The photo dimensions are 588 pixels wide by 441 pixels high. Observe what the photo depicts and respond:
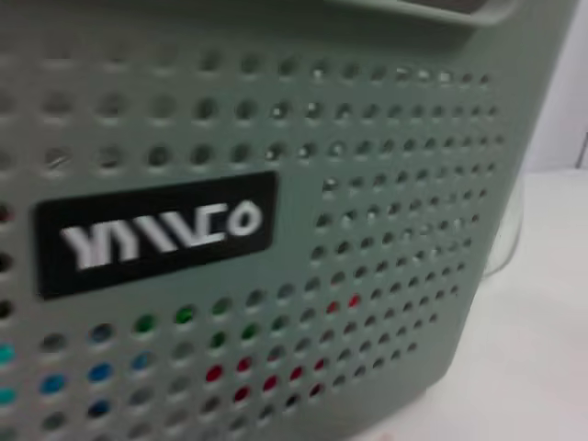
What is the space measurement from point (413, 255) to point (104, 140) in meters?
0.12

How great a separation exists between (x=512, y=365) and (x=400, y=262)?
0.459 ft

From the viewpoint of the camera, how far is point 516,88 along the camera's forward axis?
0.20 metres

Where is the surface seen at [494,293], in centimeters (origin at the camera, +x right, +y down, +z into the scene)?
(13.7, 4.6, 37.3)

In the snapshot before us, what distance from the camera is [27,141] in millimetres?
104

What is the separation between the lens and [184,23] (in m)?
0.11

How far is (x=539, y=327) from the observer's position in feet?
1.11

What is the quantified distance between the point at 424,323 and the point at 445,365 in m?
0.04

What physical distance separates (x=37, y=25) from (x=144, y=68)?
0.02 meters

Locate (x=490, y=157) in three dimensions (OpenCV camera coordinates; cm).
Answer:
(7.3, -2.4, 20.3)

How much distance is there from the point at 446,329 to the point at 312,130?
0.13m

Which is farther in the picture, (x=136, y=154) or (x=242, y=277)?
(x=242, y=277)

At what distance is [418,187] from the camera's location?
18.1 centimetres

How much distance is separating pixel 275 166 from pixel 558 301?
304 millimetres

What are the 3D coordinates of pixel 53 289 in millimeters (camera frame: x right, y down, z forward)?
(-49, 14, 118)

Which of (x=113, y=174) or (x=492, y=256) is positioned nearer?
(x=113, y=174)

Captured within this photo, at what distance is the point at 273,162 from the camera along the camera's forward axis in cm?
13.9

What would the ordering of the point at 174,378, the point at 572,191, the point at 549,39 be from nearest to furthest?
1. the point at 174,378
2. the point at 549,39
3. the point at 572,191

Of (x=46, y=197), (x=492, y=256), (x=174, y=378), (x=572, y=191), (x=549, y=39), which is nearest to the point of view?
(x=46, y=197)

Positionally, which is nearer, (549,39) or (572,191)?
(549,39)

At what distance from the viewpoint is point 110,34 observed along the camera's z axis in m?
0.10

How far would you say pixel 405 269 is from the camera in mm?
194

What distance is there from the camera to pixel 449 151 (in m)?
0.18
